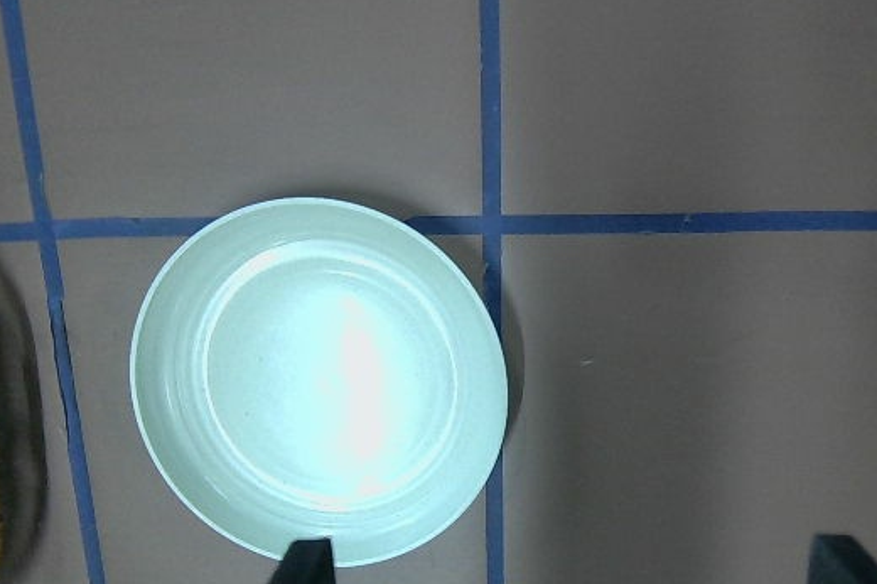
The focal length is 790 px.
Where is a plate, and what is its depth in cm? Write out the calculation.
Pixel: (317, 372)
Endpoints: (130, 357), (507, 403)
Size in pixels = √((507 - 130)² + (403 - 357)²) = 380 px
True size ≈ 19.7 cm
Depth = focal length × true size / size in pixels = 790 × 19.7 / 380 = 41.0 cm
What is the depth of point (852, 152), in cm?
39.1
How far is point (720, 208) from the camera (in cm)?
40.0
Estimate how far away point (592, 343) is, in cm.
42.0
